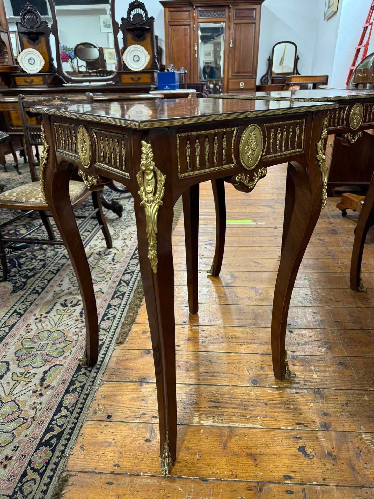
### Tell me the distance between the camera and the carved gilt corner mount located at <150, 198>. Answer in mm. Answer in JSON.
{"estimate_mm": 792}

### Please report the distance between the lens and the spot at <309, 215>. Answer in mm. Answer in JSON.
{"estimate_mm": 1083}

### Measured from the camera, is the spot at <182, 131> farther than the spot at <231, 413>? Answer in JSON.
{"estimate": false}

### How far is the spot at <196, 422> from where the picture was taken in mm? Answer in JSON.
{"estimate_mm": 1132}

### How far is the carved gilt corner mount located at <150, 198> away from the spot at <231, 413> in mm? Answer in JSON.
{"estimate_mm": 636}

